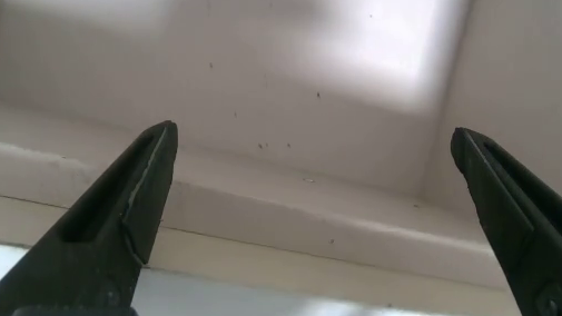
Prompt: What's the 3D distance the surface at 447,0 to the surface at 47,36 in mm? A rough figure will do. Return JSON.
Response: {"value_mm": 294}

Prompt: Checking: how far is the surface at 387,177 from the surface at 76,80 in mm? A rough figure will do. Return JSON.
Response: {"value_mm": 240}

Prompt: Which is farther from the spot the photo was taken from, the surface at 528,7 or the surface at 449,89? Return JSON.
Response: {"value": "surface at 449,89"}

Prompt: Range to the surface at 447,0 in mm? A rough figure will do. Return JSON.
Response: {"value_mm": 275}

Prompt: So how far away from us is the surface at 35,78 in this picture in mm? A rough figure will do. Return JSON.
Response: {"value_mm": 248}

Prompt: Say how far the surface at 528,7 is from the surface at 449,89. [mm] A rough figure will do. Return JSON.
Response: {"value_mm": 78}

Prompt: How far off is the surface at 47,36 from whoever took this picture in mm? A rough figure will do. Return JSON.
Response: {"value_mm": 245}

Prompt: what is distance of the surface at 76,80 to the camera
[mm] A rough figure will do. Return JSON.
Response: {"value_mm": 251}

